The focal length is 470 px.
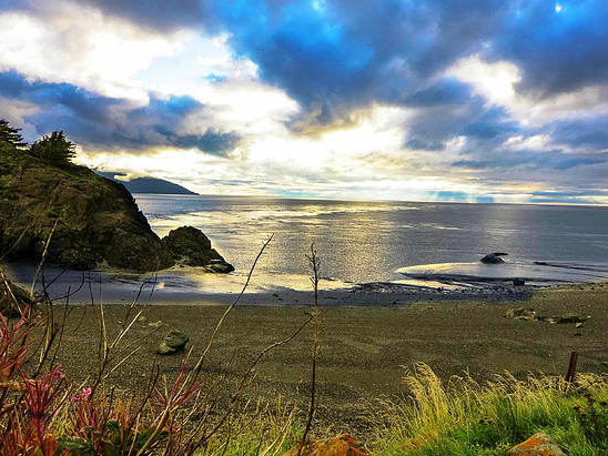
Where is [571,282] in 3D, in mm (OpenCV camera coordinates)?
(19096, 3827, 33195)

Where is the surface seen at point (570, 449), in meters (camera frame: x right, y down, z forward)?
(2.44, 2.02, 4.36)

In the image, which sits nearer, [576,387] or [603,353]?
[576,387]

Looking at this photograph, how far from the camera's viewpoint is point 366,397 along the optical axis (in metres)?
9.76

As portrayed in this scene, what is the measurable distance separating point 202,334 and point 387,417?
25.7 ft

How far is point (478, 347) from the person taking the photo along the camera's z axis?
13.7m

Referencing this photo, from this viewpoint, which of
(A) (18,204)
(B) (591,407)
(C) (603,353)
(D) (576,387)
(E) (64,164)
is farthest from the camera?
(E) (64,164)

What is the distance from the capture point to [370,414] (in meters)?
8.77

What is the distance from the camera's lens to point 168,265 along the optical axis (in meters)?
28.8

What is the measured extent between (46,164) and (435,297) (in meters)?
24.6

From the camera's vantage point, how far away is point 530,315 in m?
18.3

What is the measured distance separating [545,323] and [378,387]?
10.1 metres

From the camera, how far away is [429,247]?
5513 cm

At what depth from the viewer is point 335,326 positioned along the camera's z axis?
54.3ft

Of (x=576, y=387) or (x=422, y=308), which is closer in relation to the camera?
(x=576, y=387)

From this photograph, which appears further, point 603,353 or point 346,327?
point 346,327

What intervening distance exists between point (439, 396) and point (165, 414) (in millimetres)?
5714

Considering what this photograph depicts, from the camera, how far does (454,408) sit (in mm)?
6344

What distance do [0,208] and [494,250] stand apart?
49211 mm

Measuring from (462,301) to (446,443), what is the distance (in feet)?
65.8

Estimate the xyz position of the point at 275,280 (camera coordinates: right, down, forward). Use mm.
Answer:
(-1729, 3209, 29451)

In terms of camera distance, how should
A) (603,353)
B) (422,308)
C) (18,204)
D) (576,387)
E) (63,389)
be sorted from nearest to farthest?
1. (63,389)
2. (576,387)
3. (603,353)
4. (422,308)
5. (18,204)

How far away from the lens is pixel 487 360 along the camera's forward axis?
41.5 ft
